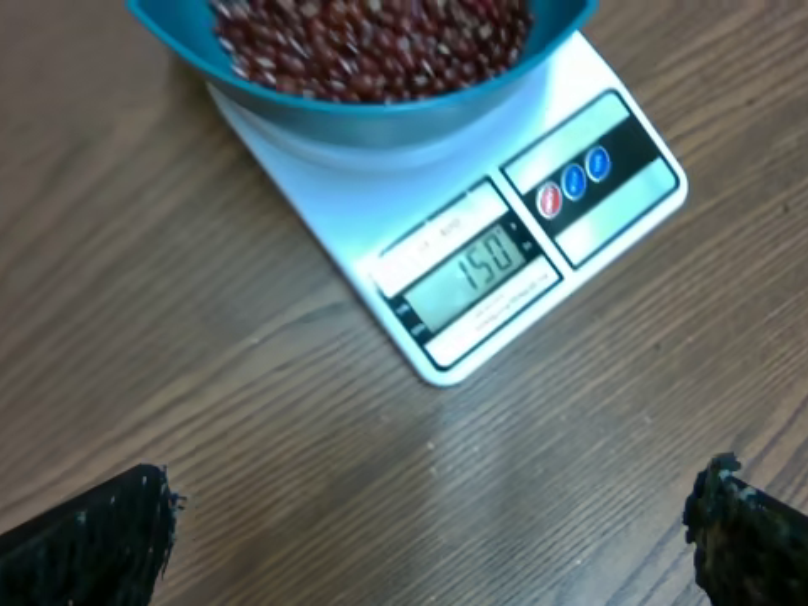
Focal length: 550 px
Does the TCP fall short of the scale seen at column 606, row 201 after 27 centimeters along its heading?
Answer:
No.
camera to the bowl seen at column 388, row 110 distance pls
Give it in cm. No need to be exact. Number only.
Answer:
15
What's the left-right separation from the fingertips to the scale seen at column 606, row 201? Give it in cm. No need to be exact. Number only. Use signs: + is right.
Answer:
7
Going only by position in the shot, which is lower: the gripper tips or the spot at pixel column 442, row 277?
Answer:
The gripper tips.
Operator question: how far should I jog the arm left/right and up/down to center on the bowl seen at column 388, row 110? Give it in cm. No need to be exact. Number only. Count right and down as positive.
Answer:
(-1, -5)
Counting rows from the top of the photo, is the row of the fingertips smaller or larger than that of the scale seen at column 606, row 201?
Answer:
Larger.
